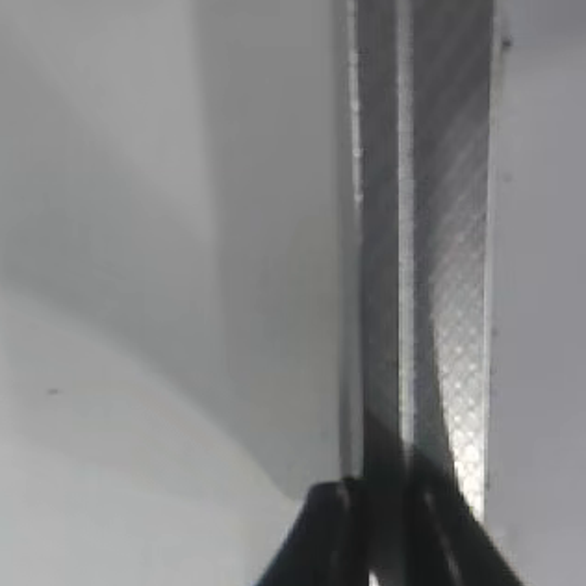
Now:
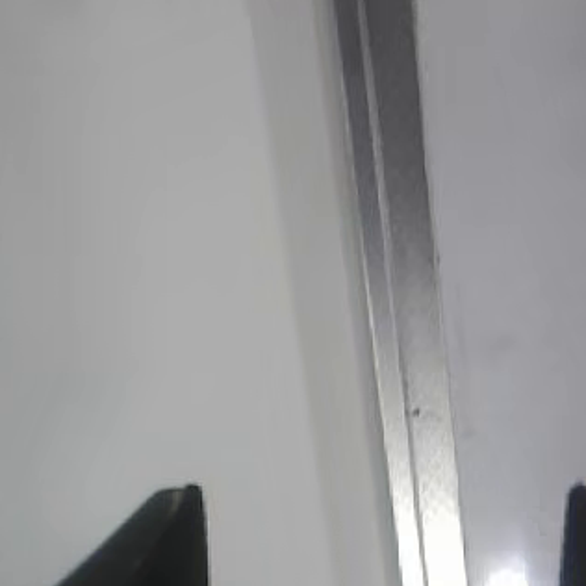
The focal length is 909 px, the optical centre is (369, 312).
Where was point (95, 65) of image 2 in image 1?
out of view
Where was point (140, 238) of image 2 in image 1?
[24, 365]
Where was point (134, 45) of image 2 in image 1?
[17, 44]
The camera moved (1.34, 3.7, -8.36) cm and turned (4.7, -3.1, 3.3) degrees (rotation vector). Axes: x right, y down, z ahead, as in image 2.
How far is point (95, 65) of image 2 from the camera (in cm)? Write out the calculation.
Match in image 1: out of view, so can't triangulate
Depth ~ 19.7 cm
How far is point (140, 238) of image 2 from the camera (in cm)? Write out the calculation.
Match in image 1: (24, 365)
Lens distortion: small
Corrected for the turn = (24, 365) rotated by (-4.7, 3.1, -3.3) degrees = (82, 457)
Disparity in y = 457 - 238 = 219 px
Pixels from centre = 457 - 312 = 145 px
Depth = (focal length * move down - pixels from centre * move ahead) / disparity = (909 * 3.7 - 145 * (-8.36)) / 219 = (3363.3 - (-1212.2)) / 219 = 4575.5 / 219 = 20.9 cm
